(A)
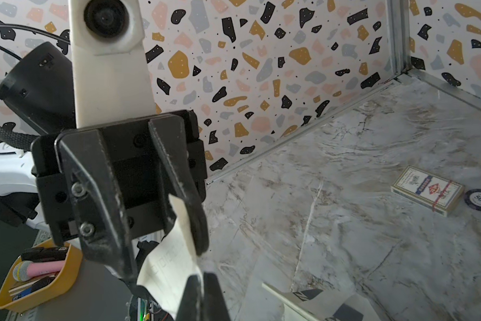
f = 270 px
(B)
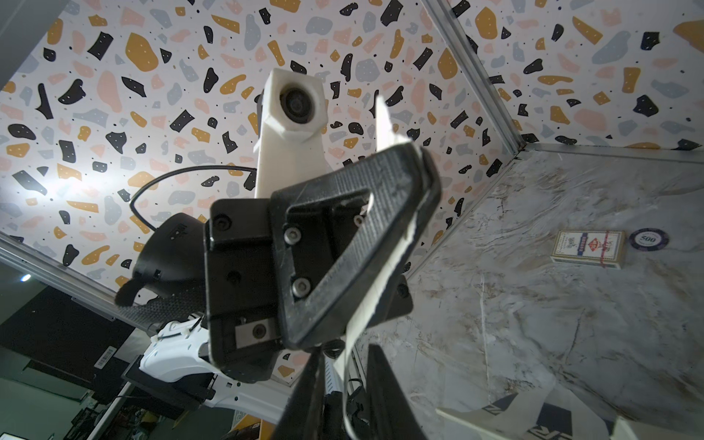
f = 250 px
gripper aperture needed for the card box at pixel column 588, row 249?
0.058 m
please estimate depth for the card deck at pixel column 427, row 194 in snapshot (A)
0.480 m
